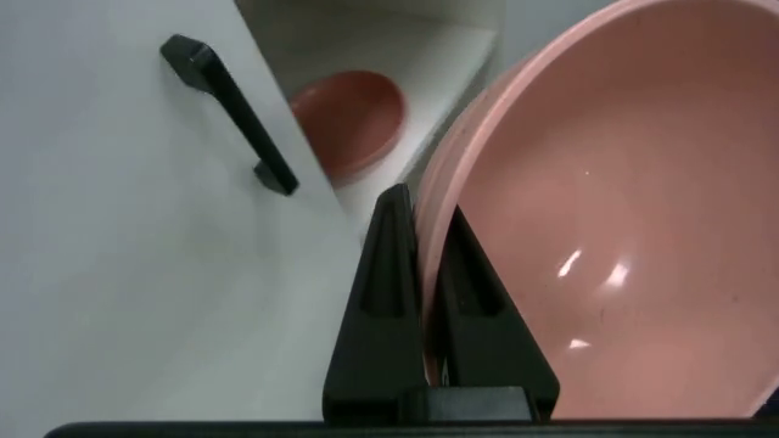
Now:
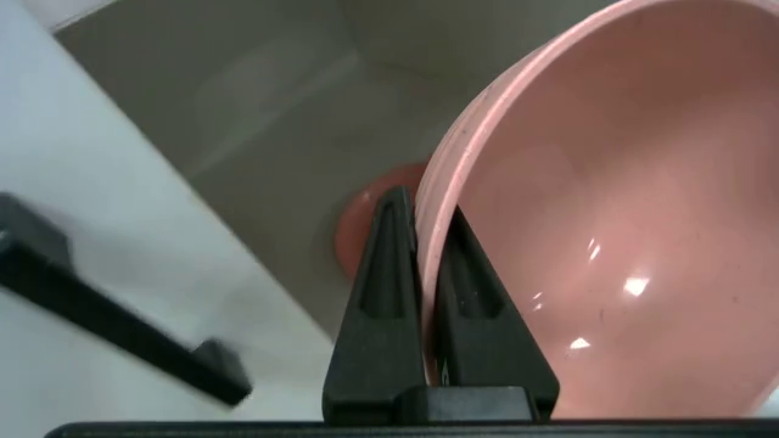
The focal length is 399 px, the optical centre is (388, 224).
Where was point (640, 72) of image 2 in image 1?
out of view
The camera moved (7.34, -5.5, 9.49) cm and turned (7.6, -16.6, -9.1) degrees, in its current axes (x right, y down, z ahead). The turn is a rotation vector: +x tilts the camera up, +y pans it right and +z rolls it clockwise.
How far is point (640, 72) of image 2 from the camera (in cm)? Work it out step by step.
In image 1: out of view, so can't triangulate
Depth by eye ~ 13.2 cm
